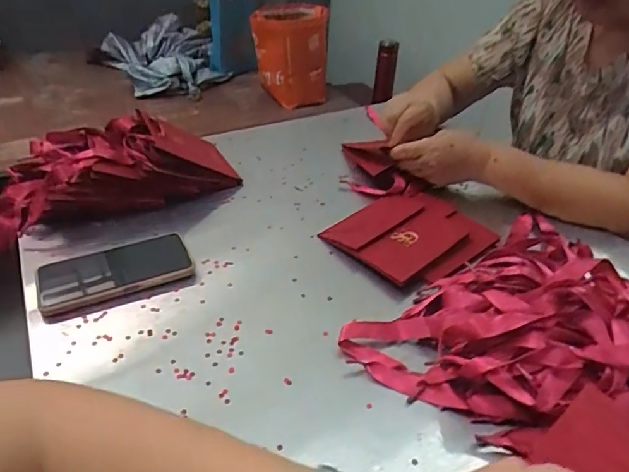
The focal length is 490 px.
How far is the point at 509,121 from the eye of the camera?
98.9cm

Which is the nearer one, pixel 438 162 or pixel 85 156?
pixel 85 156

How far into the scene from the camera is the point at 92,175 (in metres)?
0.613

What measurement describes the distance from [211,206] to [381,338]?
1.051ft

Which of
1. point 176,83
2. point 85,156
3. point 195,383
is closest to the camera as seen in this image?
point 195,383

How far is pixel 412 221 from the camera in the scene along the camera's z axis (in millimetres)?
642

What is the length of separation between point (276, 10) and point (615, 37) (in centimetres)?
126.5

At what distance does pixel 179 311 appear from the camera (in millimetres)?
525

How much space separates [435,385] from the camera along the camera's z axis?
448 millimetres

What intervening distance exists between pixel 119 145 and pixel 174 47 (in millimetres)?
1288

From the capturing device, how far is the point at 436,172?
69.1 cm

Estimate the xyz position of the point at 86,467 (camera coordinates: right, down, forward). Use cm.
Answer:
(-11.1, 11.3, 23.9)

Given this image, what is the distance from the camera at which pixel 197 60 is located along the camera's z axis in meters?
1.643

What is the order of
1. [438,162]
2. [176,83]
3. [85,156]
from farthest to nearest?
1. [176,83]
2. [438,162]
3. [85,156]

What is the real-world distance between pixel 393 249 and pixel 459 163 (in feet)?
0.578

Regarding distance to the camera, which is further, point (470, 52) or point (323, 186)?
point (470, 52)

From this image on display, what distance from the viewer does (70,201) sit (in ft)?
2.026

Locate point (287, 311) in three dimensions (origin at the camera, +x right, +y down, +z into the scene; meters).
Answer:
(-0.030, 0.082, 0.530)

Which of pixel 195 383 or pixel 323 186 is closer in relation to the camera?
pixel 195 383

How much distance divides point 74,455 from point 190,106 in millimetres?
1395

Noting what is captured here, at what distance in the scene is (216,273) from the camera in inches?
22.52

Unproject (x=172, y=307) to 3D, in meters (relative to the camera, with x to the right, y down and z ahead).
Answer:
(-0.153, 0.077, 0.531)

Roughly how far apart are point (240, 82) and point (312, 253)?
121.3 centimetres
